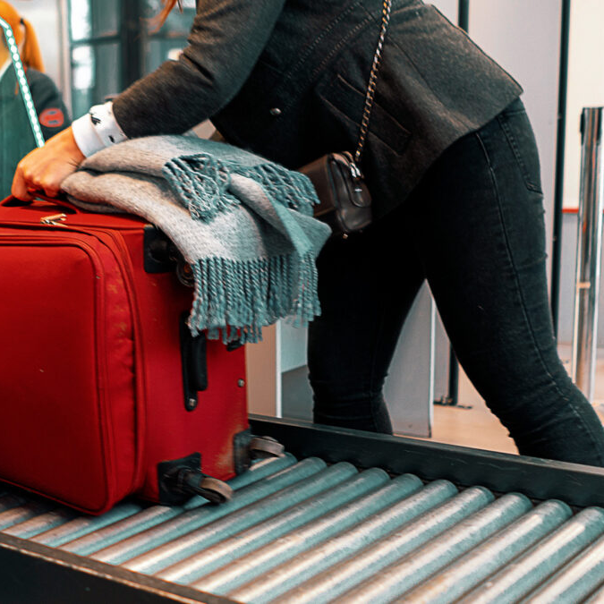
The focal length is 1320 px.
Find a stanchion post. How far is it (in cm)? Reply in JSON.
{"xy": [591, 272], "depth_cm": 407.3}
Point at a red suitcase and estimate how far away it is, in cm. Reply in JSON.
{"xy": [50, 356], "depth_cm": 202.2}
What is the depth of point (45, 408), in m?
2.045
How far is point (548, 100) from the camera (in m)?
4.303
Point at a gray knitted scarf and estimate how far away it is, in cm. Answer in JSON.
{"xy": [218, 225], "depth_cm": 200.9}
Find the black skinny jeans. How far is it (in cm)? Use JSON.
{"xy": [470, 298], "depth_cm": 210.8}
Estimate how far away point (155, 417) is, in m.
2.048
